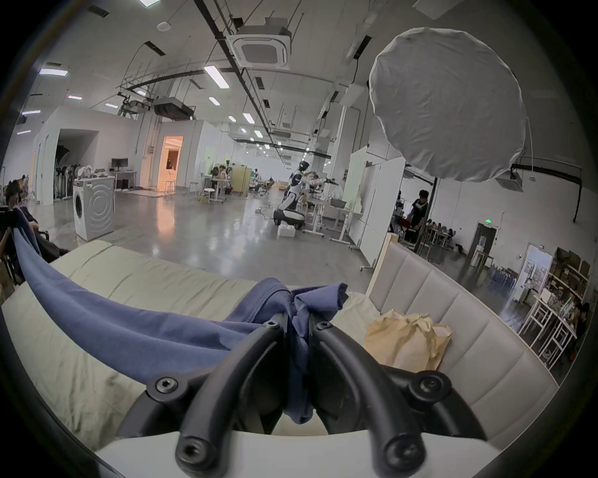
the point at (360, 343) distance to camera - 0.59 m
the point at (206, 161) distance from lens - 5.92 m
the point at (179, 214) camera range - 3.36 m
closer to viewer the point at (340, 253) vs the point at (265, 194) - The point at (340, 253)
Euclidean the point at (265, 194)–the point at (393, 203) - 5.47 m
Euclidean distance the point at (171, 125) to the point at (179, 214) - 4.83 m
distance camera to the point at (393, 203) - 2.22 m
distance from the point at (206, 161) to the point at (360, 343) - 7.45 m
